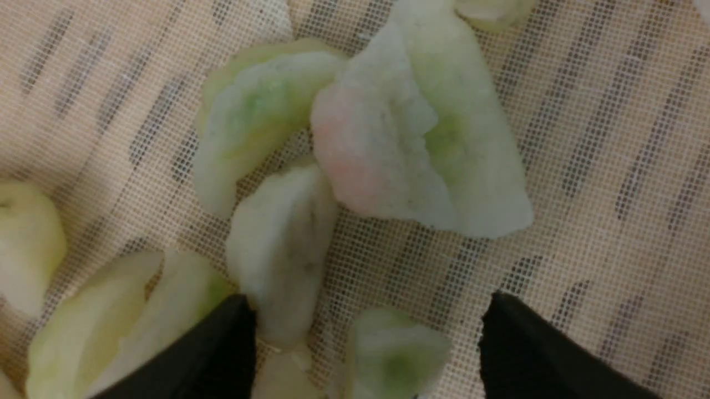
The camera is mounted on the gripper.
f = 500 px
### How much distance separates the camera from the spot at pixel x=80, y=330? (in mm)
119 mm

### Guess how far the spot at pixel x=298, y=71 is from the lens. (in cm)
11.6 cm

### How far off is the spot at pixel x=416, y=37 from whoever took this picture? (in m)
0.114 m

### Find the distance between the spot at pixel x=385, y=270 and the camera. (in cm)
13.5 cm

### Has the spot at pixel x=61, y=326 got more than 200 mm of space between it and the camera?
no

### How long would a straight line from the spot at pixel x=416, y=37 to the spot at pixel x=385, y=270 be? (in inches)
2.4 in

